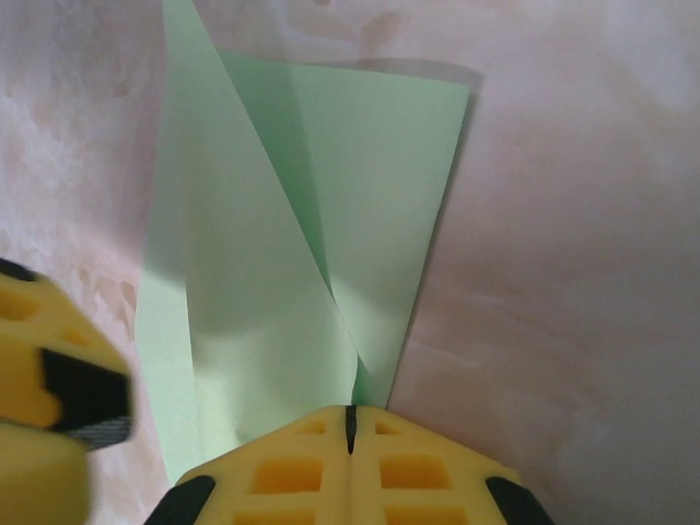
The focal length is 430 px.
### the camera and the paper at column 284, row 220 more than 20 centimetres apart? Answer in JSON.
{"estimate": false}

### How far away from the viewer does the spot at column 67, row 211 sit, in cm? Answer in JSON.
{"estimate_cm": 17.8}

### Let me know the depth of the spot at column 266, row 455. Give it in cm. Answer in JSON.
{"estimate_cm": 7.1}

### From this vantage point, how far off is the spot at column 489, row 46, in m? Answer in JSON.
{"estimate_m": 0.072}

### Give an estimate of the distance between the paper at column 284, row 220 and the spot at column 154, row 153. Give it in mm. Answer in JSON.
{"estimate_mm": 61}

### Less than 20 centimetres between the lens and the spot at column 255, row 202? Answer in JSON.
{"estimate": true}

